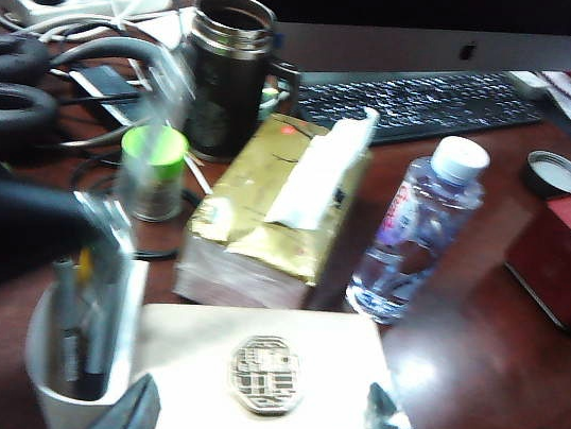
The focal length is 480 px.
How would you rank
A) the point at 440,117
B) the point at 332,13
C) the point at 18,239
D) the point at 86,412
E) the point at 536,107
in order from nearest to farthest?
the point at 18,239
the point at 86,412
the point at 332,13
the point at 440,117
the point at 536,107

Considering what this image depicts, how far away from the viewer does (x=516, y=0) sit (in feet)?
1.994

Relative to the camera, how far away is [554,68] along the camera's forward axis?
0.739 meters

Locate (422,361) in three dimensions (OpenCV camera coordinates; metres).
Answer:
(0.119, 0.127, 0.418)

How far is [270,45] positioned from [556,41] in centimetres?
48.5

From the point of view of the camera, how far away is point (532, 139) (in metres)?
0.726

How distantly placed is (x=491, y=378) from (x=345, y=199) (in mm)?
202

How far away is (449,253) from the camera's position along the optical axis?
1.693 ft

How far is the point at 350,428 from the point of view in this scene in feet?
0.892

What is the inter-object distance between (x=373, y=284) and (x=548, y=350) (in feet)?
0.628

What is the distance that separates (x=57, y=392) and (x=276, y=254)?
15.6cm

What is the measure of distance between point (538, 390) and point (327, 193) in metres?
0.267

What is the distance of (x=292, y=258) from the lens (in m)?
0.349

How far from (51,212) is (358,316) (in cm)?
20.2

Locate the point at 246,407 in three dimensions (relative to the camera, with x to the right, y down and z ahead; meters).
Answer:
(-0.021, 0.104, 0.266)

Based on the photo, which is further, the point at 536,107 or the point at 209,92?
the point at 536,107

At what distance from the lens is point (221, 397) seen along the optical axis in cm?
26.8

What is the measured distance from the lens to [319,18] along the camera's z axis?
530mm

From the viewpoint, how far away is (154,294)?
0.411m

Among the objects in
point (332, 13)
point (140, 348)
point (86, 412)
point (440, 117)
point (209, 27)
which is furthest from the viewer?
point (440, 117)

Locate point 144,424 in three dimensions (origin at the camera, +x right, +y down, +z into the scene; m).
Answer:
(-0.025, 0.038, 0.090)

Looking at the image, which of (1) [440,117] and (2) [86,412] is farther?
(1) [440,117]

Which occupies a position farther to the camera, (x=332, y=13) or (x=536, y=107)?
(x=536, y=107)
